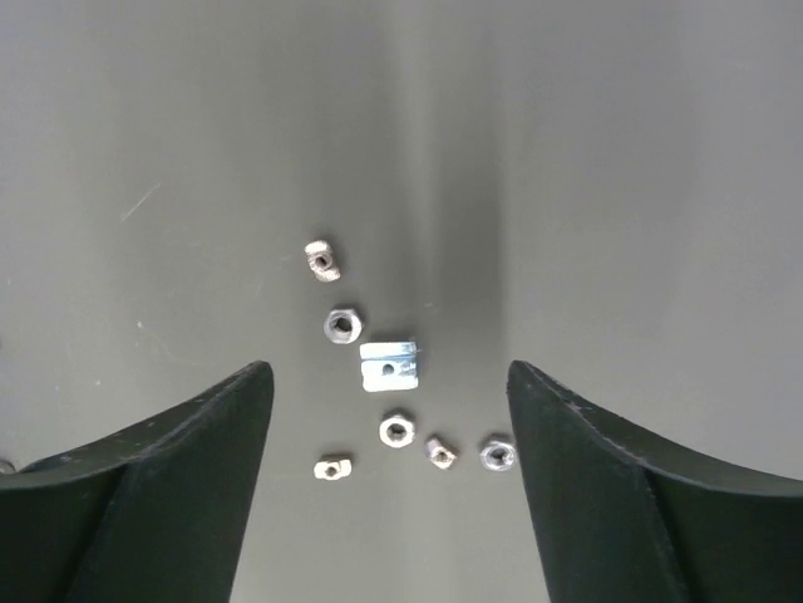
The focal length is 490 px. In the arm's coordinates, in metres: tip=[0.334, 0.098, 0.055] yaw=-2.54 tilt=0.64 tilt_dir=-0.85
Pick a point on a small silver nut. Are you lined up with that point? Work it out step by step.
Small silver nut: pixel (344, 323)
Going straight down, the gripper lands at: (399, 333)
Gap right in the image ≈ -0.021 m
Gap up in the image ≈ 0.003 m
Image right, in the arm's axes = (cos(yaw), sin(yaw)) = (cos(-2.54), sin(-2.54)) = (-0.824, -0.566)
Image up, in the arm's axes = (-sin(yaw), cos(yaw)) = (0.566, -0.824)
Move = gap right × image right + gap up × image up = -0.021 × (-0.824, -0.566) + 0.003 × (0.566, -0.824) = (0.019, 0.009) m
Target = tip + move = (0.334, 0.098) + (0.019, 0.009) = (0.353, 0.107) m
Distance to move = √(0.019² + 0.009²) = 0.021 m
Lined up (within 0.02 m)? 0.021 ≥ 0.02, so no
